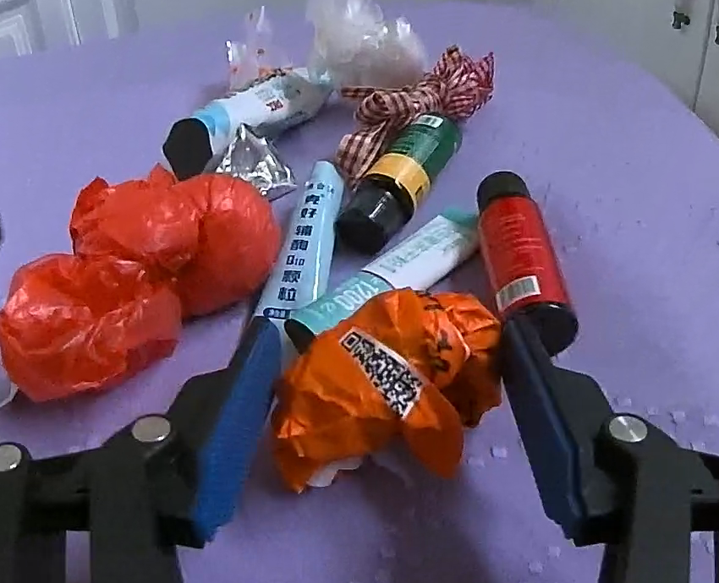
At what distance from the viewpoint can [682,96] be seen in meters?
0.611

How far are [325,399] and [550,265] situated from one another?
79mm

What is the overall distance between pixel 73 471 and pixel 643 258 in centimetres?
18.0

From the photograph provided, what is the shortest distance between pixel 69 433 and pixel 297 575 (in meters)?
0.079

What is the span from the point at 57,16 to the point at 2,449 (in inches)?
30.32

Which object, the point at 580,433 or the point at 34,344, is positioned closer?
the point at 580,433

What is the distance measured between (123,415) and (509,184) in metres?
0.147

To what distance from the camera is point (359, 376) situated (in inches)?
4.11

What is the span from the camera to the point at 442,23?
0.387 metres

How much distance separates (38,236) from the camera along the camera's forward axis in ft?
0.678

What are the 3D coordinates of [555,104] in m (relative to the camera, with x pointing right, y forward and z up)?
(0.109, 0.262, 0.102)

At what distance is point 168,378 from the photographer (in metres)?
0.149

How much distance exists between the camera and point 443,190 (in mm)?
208

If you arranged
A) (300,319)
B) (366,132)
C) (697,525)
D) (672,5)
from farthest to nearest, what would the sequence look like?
(672,5) > (366,132) > (300,319) > (697,525)

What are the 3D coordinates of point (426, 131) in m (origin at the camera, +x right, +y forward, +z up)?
(0.027, 0.201, 0.064)

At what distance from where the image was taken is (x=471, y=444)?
0.421 ft

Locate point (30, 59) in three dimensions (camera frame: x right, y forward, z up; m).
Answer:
(-0.366, 0.445, 0.232)

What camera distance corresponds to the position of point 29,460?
0.233 ft

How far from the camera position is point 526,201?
0.546 feet

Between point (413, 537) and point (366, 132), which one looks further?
point (366, 132)

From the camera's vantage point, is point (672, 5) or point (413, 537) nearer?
point (413, 537)

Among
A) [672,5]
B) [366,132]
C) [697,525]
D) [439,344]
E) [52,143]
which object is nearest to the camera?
[697,525]

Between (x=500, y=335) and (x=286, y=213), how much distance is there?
0.391 feet
